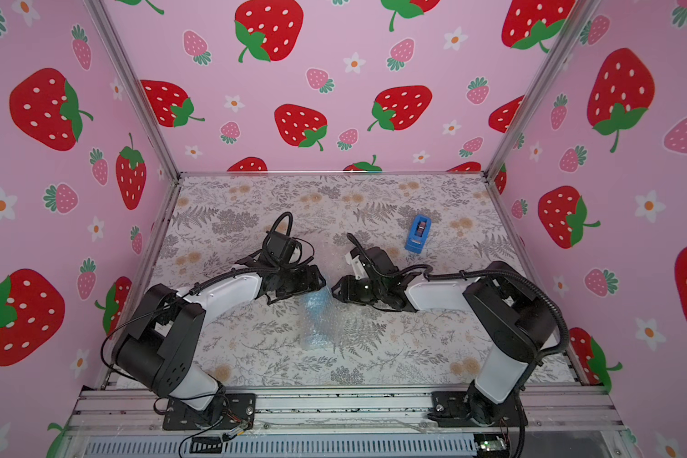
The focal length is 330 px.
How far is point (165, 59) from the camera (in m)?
0.94
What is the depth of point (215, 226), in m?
1.09
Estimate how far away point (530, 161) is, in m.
1.05
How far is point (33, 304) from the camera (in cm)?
63.5
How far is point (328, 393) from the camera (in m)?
0.79
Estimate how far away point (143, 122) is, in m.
1.05
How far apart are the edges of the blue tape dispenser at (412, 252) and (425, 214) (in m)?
0.13
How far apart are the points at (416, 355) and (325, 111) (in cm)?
76.1
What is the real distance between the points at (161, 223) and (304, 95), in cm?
65.6
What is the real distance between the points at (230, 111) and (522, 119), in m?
0.94
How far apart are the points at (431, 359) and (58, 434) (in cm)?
85.8
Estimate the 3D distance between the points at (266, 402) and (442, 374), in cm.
42.7
